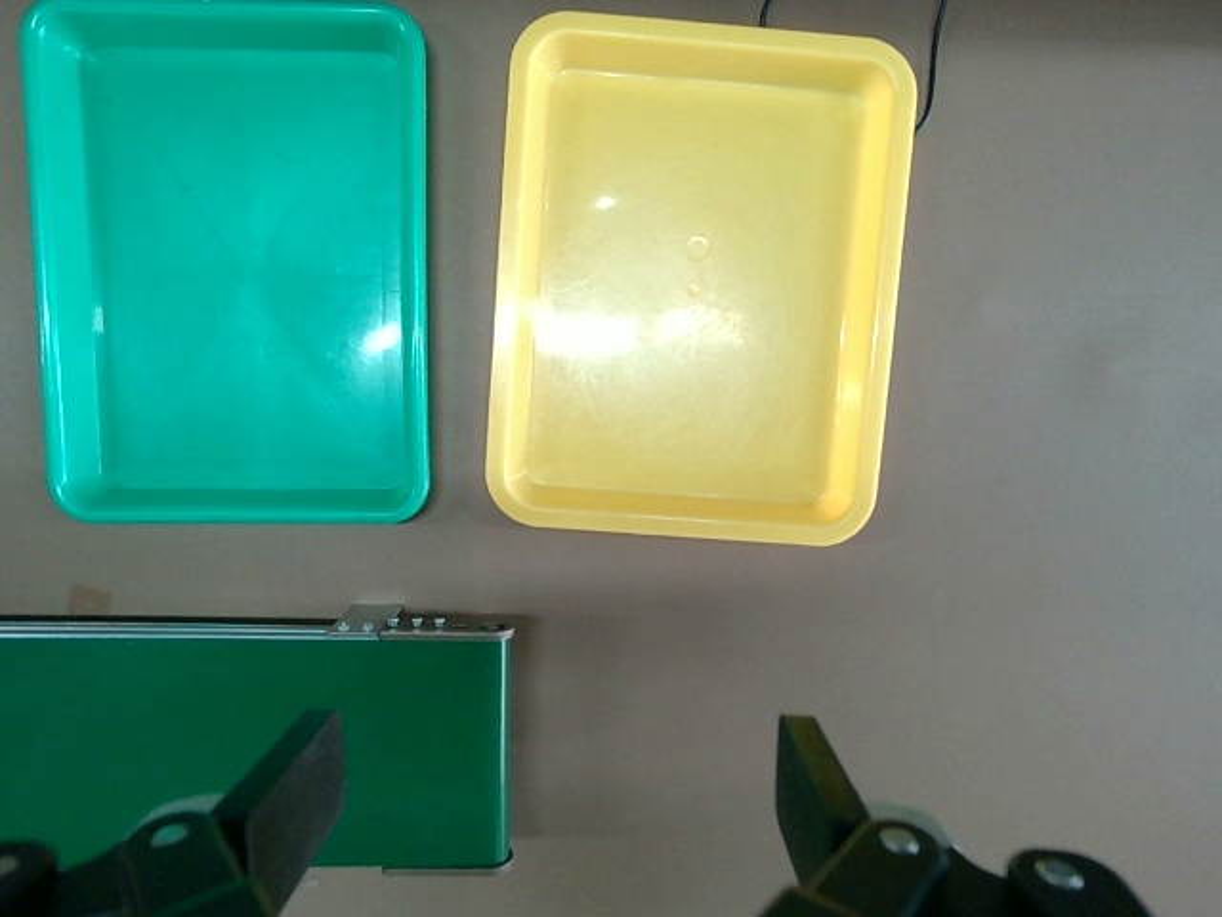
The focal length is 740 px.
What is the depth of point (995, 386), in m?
0.53
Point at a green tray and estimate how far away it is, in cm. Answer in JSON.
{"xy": [226, 151], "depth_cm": 49.6}
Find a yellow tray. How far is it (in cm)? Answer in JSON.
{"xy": [707, 176], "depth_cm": 50.6}
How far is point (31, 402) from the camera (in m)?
0.51
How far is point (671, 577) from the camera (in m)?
0.53
